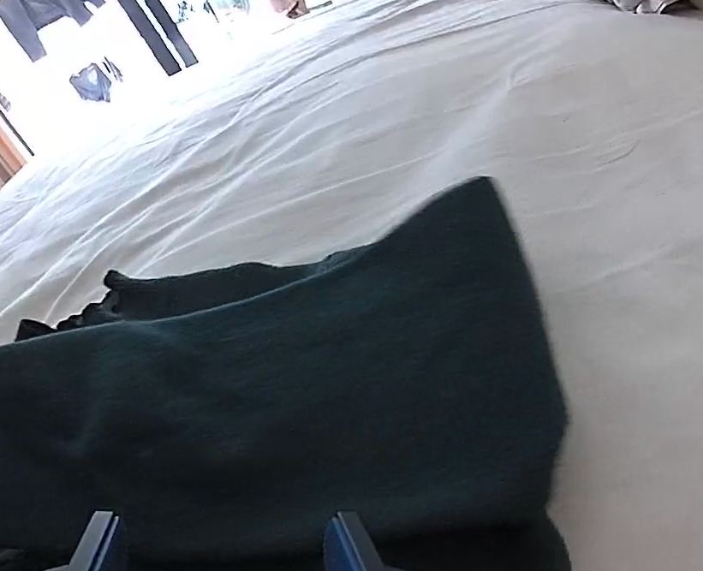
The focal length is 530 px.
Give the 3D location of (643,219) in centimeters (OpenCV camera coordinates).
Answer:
(18.0, -4.7, 28.8)

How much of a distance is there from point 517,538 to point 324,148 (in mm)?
406

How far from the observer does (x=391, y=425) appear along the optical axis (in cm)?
20.8

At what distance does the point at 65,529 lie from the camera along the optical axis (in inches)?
7.99

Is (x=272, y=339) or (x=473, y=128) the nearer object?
(x=272, y=339)

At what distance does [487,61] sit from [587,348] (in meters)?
0.442

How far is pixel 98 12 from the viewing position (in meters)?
2.530

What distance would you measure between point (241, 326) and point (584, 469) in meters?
0.183

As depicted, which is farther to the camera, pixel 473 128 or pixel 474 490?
pixel 473 128

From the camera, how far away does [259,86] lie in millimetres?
817

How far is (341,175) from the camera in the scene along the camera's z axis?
441 mm

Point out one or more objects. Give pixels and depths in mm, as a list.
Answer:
- white bed (520,154): 383 mm

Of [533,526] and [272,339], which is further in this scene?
[272,339]

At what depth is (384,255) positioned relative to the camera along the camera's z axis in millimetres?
281

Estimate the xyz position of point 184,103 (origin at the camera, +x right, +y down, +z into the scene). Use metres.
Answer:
(-0.307, -0.369, 0.968)

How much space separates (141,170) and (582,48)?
23.30 inches

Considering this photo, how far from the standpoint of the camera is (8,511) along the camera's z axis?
206 millimetres

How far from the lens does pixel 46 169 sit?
1.062 metres
